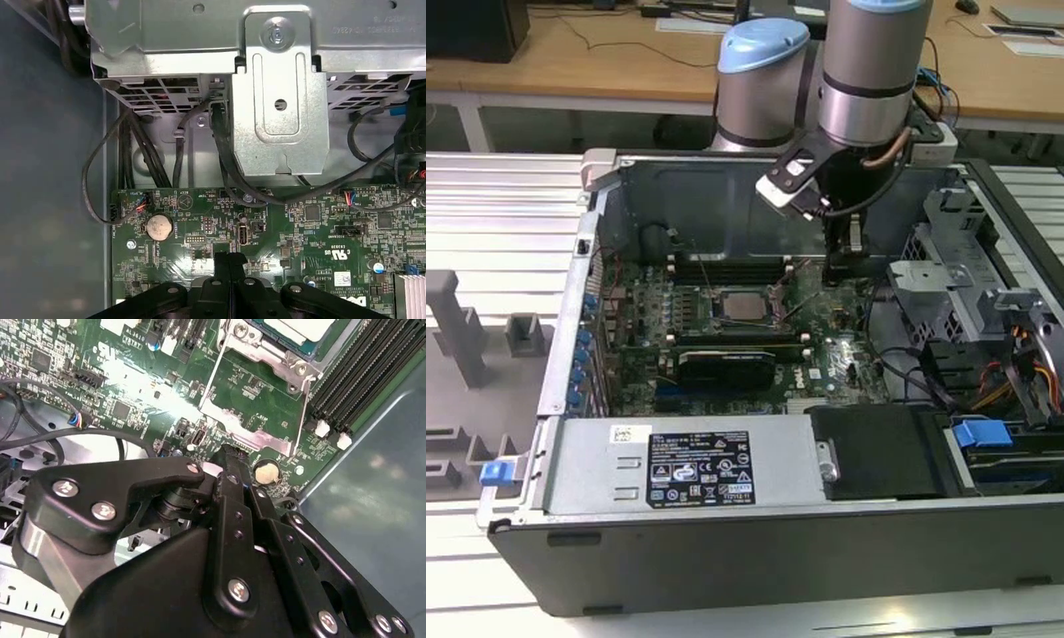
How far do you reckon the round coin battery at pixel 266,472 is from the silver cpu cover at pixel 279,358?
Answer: ~8.6cm
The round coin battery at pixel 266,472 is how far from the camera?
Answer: ~21.5cm
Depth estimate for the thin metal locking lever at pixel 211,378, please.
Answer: ~17.8cm
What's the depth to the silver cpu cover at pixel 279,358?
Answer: ~16.7cm
